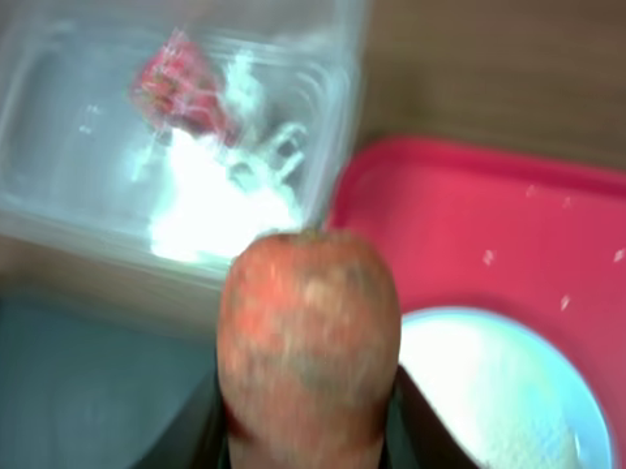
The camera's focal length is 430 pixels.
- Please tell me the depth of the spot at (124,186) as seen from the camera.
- Close to 34.9 cm.
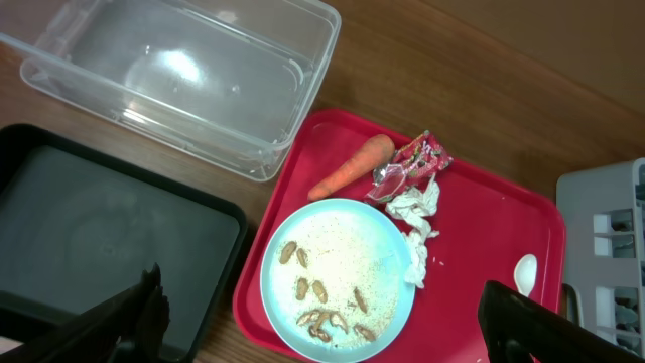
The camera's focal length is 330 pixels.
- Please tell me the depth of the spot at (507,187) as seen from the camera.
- Close to 46.6 cm.
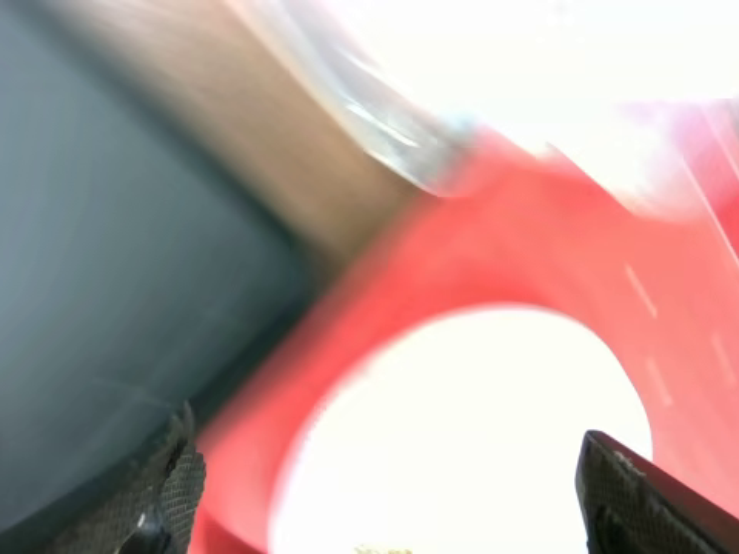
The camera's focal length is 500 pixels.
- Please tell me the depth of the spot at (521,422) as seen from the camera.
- Close to 23.9 cm.
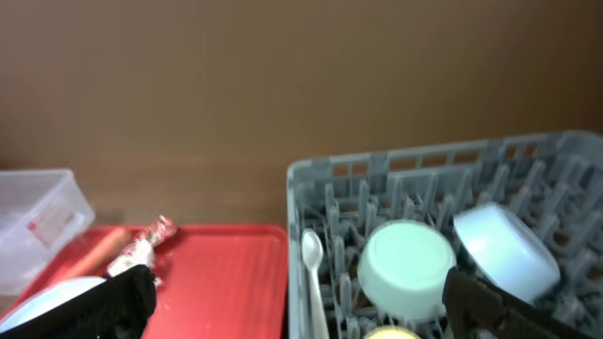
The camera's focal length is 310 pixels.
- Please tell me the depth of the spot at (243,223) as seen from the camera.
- Close to 54.7 cm.
